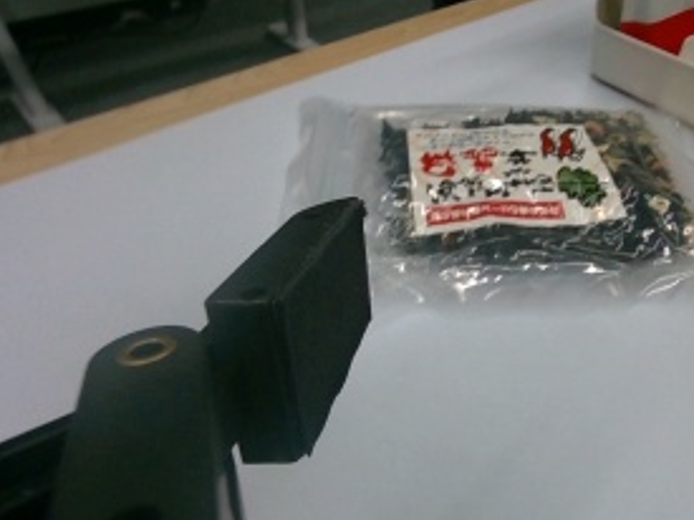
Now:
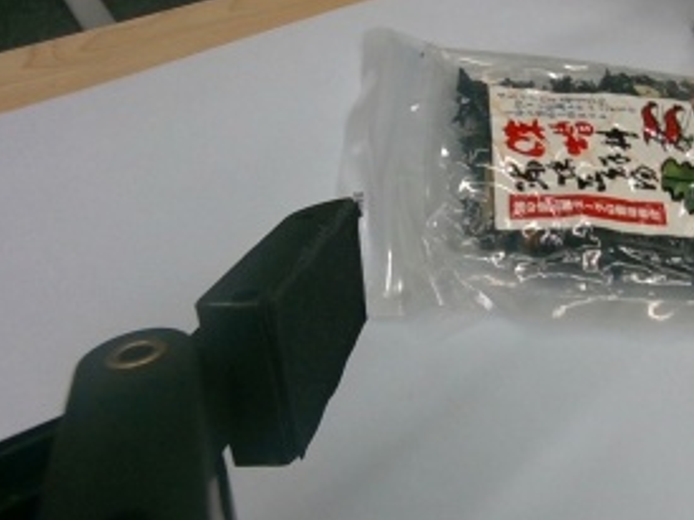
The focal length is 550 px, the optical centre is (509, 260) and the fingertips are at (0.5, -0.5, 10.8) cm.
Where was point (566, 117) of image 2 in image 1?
[474, 145]
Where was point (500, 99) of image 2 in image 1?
[418, 138]
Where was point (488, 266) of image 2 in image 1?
[411, 265]
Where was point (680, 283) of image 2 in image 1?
[581, 263]
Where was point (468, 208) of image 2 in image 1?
[391, 222]
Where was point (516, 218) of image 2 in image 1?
[432, 225]
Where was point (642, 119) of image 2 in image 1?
[540, 141]
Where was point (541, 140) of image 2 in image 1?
[452, 164]
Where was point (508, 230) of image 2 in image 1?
[427, 235]
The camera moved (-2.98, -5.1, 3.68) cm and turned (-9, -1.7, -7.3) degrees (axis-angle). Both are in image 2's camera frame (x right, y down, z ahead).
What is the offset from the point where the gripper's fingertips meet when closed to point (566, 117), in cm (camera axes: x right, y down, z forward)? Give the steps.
Same point in image 1: (474, 145)
Lens distortion: small
With the camera's turn undone = (474, 145) rotated by (9, 1.7, 7.3) degrees = (510, 49)
Shift in y = 49 − 117 = -68 px
Pixels from centre = 49 − 260 = -211 px
Depth = (focal length × move down − pixels from centre × move ahead) ÷ shift = (550 × (-5.1) − (-211) × 3.68) ÷ (-68) = (-2805 − (-776.48)) ÷ (-68) = -2028.52 ÷ (-68) = 29.8 cm
Right of the camera = (x − centre x) × depth ÷ focal length = (566 − 509) × 29.8 ÷ 550 = 3.1 cm
Down from the camera = (y − centre y) × depth ÷ focal length = (117 − 260) × 29.8 ÷ 550 = -7.7 cm
From the fingertips = (right, down, depth) − fingertips = (3.1, -7.7, 29.8) − (0.5, -0.5, 10.8) = (2.6, -7.2, 19.0) cm
Between the fingers? no
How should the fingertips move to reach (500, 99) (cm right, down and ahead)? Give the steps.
Same point in image 1: (418, 138)
Lens distortion: small
With the camera's turn undone = (418, 138) rotated by (9, 1.7, 7.3) degrees = (453, 34)
Shift in y = 34 − 99 = -65 px
Pixels from centre = 34 − 260 = -226 px
Depth = (focal length × move down − pixels from centre × move ahead) ÷ shift = (550 × (-5.1) − (-226) × 3.68) ÷ (-65) = (-2805 − (-831.68)) ÷ (-65) = -1973.32 ÷ (-65) = 30.4 cm
Right of the camera = (x − centre x) × depth ÷ focal length = (500 − 509) × 30.4 ÷ 550 = -0.5 cm
Down from the camera = (y − centre y) × depth ÷ focal length = (99 − 260) × 30.4 ÷ 550 = -8.9 cm
From the fingertips = (right, down, depth) − fingertips = (-0.5, -8.9, 30.4) − (0.5, -0.5, 10.8) = (-1.0, -8.4, 19.6) cm
Between the fingers? no
